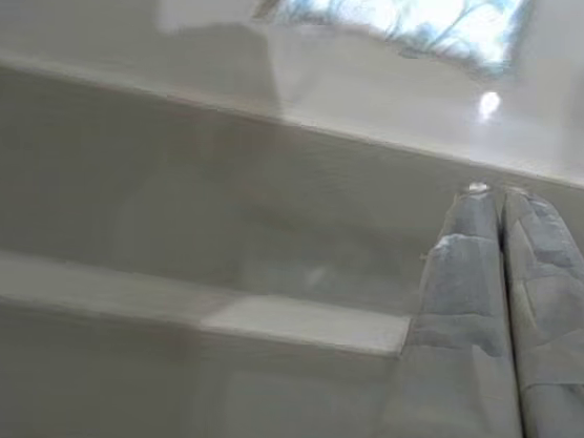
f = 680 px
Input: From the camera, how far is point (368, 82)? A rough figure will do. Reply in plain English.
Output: The distance from the camera to point (368, 82) is 14 in.
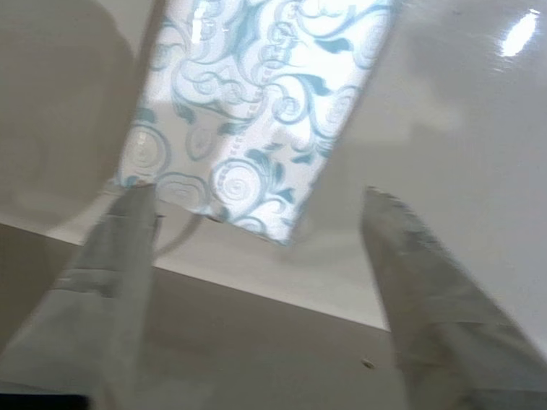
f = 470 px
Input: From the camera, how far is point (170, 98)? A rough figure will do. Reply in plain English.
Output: The distance from the camera to point (170, 98) is 9 in.
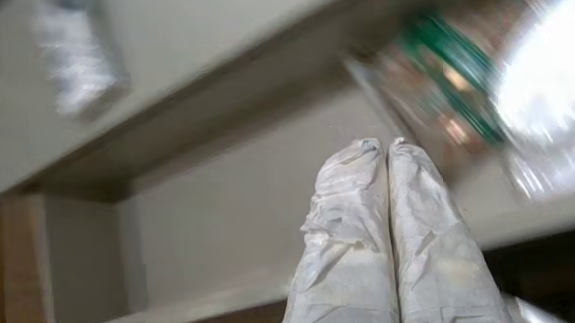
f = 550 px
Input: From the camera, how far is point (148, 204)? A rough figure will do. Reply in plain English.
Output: The distance from the camera to point (148, 204) is 42 in.
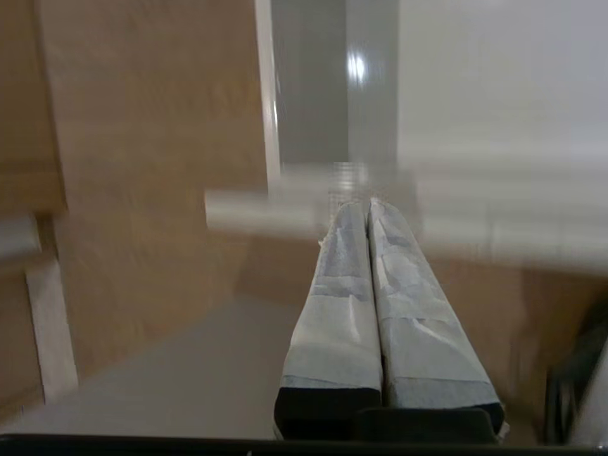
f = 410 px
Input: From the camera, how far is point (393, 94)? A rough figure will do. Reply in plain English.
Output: The distance from the camera to point (393, 94) is 23 in.
